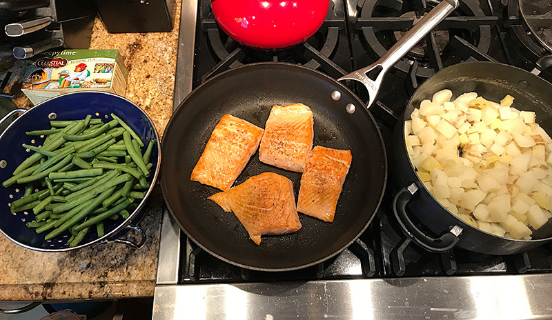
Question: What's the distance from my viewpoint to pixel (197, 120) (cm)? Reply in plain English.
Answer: The estimated depth of pixel (197, 120) from the camera is 69.8 cm.

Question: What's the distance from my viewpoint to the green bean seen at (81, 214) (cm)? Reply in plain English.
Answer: The estimated depth of the green bean seen at (81, 214) from the camera is 54.4 cm.

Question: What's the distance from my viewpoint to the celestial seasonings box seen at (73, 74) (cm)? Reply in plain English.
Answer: The estimated depth of the celestial seasonings box seen at (73, 74) from the camera is 65.4 cm.

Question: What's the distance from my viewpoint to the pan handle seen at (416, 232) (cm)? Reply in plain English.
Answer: The estimated depth of the pan handle seen at (416, 232) from the camera is 53.4 cm.

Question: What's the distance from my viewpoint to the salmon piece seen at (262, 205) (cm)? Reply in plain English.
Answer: The estimated depth of the salmon piece seen at (262, 205) from the camera is 61.8 cm.

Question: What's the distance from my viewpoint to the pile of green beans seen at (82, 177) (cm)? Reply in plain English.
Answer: The estimated depth of the pile of green beans seen at (82, 177) from the camera is 57.2 cm.

